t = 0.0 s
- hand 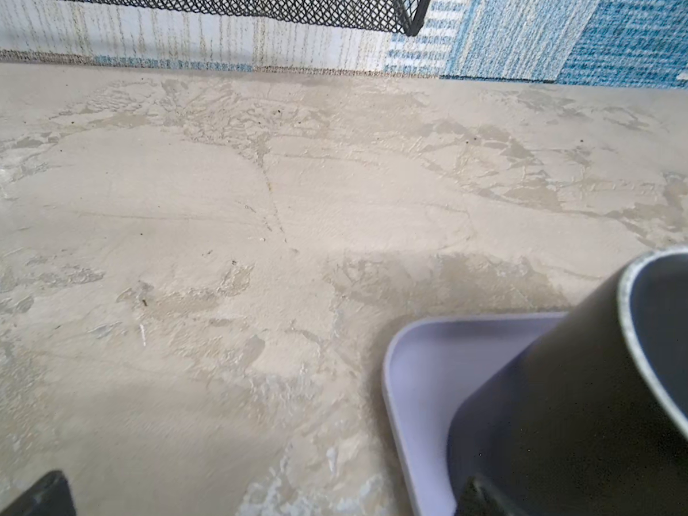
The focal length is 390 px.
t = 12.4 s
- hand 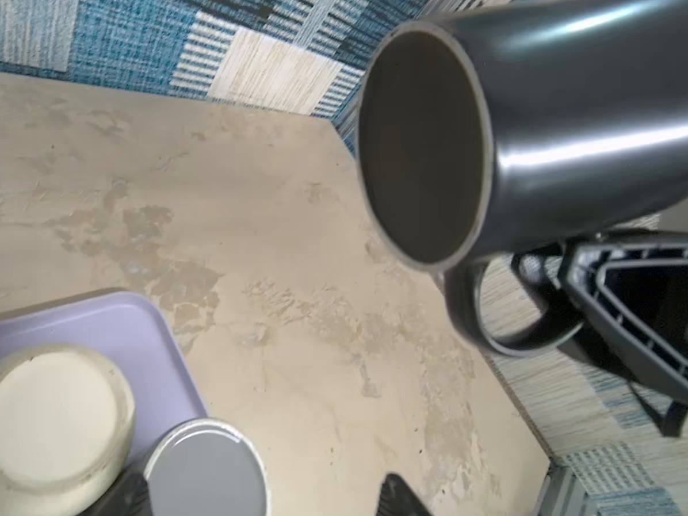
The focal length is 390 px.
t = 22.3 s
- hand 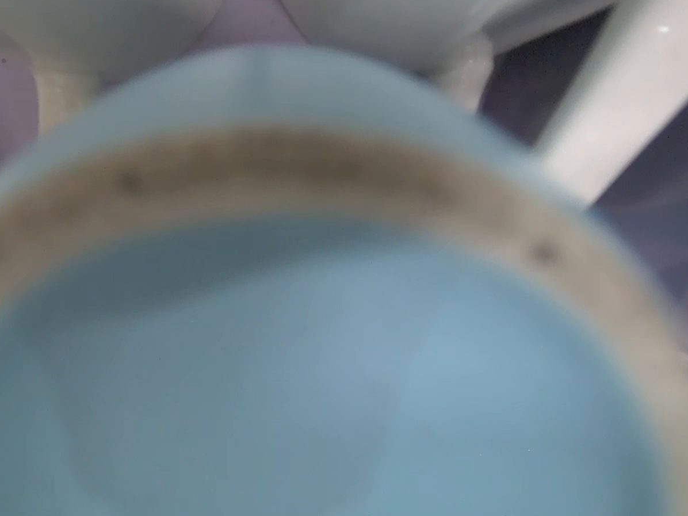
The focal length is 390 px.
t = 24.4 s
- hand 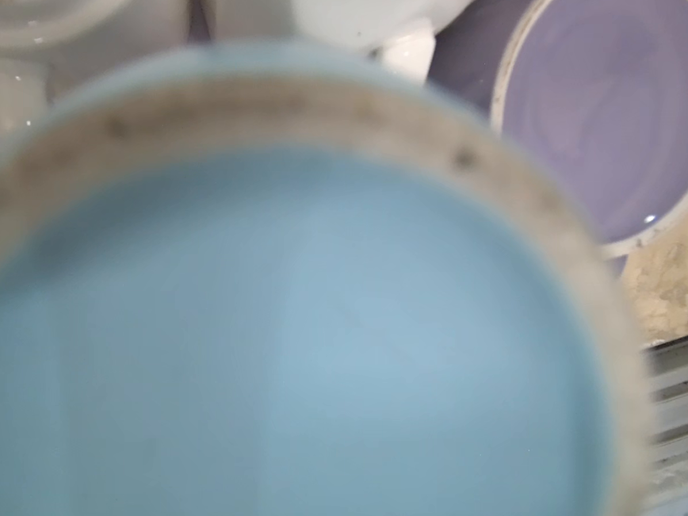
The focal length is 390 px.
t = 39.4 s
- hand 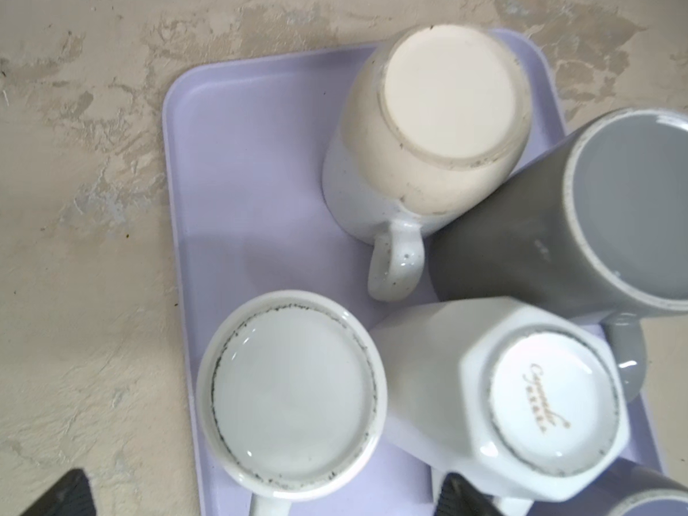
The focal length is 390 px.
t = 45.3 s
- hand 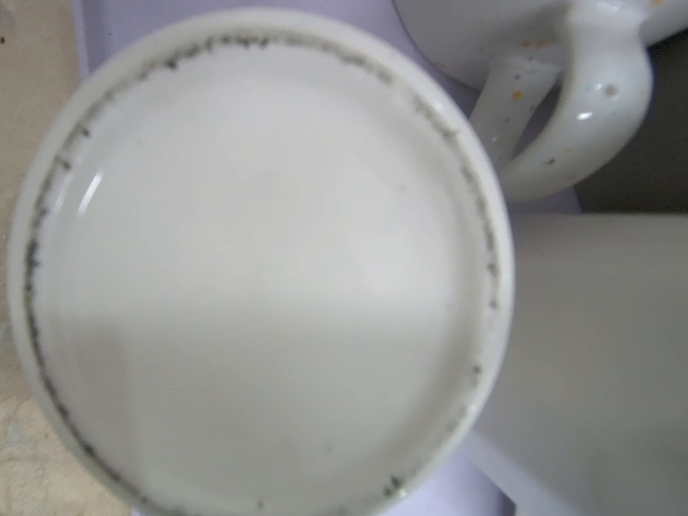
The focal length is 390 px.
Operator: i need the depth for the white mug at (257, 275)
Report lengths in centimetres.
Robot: 6.0
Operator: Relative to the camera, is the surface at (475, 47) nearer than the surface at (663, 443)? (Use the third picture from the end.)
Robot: yes
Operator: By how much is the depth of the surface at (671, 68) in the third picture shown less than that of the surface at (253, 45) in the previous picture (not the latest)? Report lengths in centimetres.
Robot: 22.3
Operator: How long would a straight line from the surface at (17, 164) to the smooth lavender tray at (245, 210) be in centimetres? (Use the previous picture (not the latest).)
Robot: 16.0
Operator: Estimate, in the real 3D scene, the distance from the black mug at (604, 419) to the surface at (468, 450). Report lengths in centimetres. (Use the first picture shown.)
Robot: 6.2
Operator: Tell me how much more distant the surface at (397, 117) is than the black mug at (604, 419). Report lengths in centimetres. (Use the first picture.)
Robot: 24.6
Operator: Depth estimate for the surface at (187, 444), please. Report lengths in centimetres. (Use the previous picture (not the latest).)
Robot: 21.6
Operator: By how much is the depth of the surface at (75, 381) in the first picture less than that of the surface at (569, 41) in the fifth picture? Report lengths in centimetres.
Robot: 18.0
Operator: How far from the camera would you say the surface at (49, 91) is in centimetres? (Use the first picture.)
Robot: 28.3
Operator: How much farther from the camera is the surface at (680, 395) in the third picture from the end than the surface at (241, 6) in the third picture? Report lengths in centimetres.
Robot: 18.2
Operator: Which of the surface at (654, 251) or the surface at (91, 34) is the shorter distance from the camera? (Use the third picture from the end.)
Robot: surface at (91, 34)
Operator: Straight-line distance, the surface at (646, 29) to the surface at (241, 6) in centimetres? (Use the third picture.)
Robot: 8.7
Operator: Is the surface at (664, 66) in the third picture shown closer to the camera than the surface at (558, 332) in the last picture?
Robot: yes
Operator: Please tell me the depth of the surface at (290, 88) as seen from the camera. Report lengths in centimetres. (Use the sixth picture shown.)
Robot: 5.9
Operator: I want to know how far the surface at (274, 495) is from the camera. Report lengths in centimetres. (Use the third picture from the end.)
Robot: 6.2
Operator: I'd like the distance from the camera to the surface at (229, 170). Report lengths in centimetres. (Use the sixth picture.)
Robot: 5.8
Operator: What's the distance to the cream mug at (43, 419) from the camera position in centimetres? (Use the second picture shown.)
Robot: 16.3
